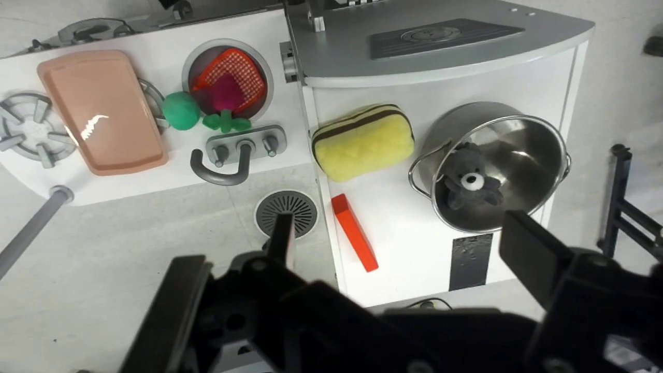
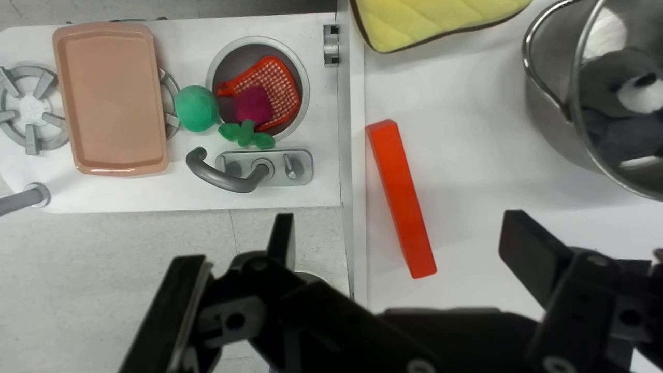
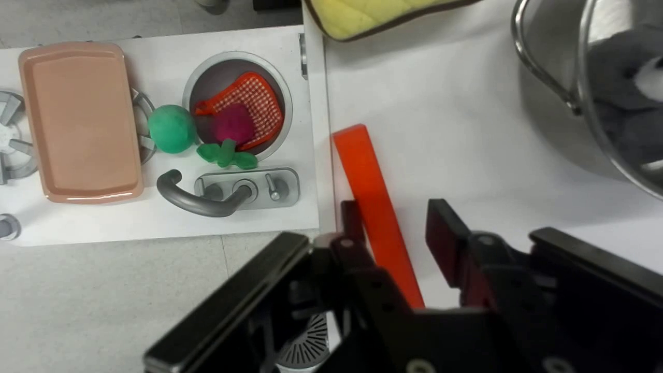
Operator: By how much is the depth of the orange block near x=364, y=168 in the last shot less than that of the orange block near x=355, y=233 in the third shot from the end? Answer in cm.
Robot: 20.3 cm
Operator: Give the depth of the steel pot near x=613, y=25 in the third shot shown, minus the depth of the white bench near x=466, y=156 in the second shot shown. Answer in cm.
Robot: -5.6 cm
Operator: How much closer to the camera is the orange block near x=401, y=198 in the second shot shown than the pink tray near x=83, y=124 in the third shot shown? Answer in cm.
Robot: 32.5 cm
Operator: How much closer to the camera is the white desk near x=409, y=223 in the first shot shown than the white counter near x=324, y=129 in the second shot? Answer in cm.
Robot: 17.9 cm
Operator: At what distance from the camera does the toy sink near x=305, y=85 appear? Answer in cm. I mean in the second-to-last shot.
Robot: around 59.2 cm
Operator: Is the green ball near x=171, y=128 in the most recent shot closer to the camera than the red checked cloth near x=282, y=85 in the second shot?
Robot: yes
